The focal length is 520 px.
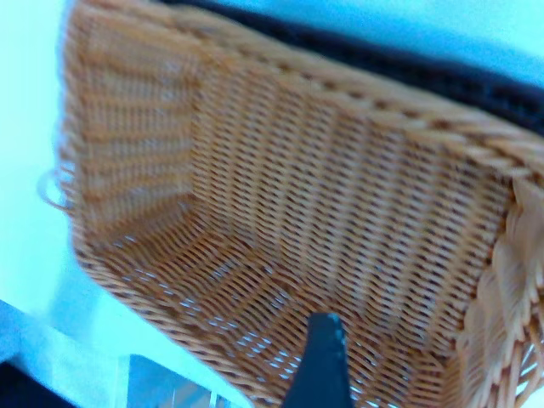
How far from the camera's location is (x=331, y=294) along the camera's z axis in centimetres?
40.7

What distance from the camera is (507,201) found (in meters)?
0.324

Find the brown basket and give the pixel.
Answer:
(280, 230)

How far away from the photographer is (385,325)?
1.271ft
